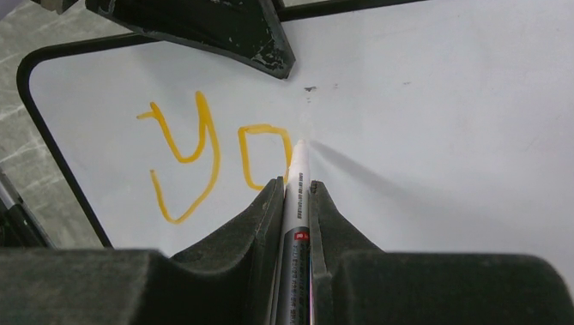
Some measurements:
pixel [0, 240] depth value: 43 cm.
pixel [353, 1] camera distance: 17 cm.
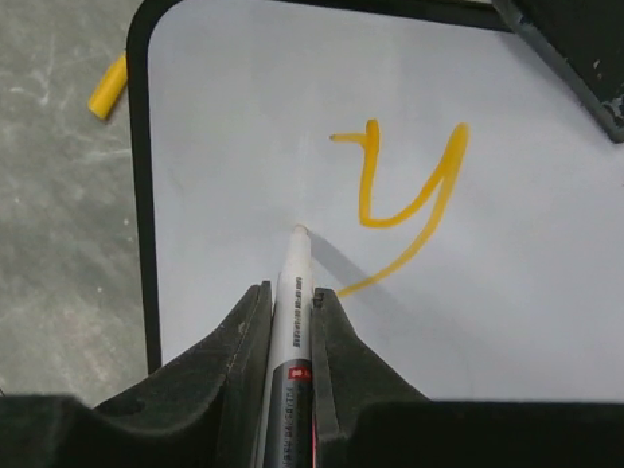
pixel [608, 24] depth value: 14 cm.
pixel [81, 104] camera distance: 37 cm.
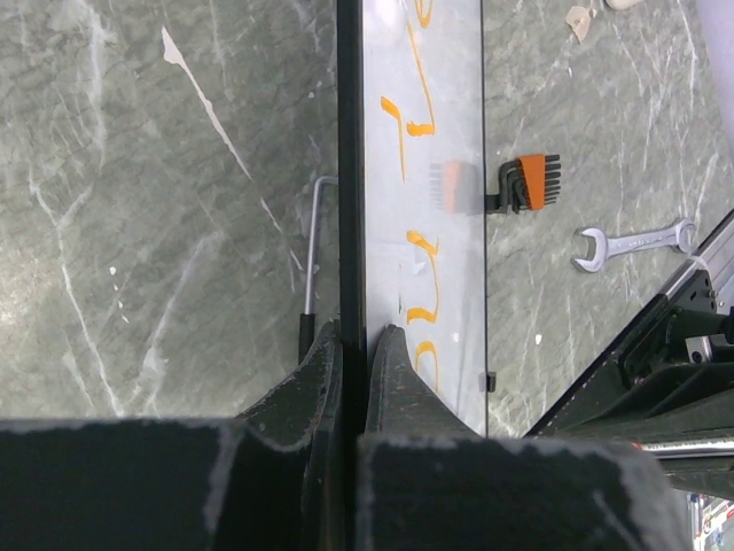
pixel [712, 133] depth value: 62 cm.
pixel [8, 168] camera distance: 27 cm.
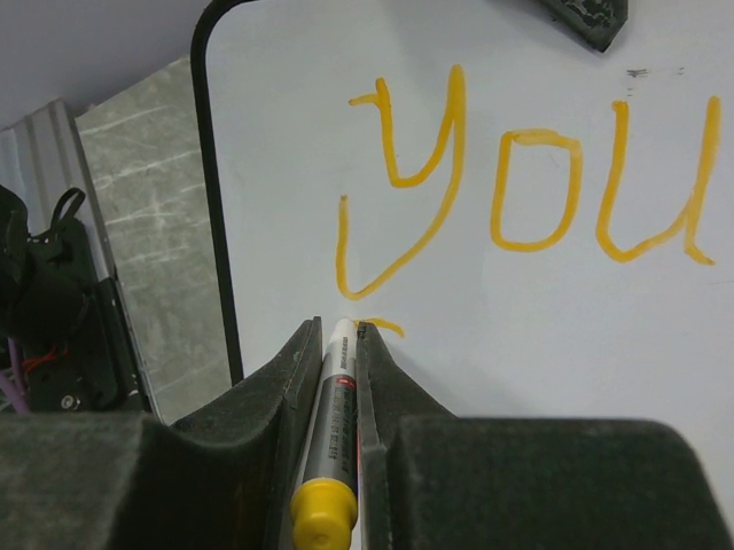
pixel [486, 389] depth value: 20 cm.
pixel [538, 165] camera distance: 17 cm.
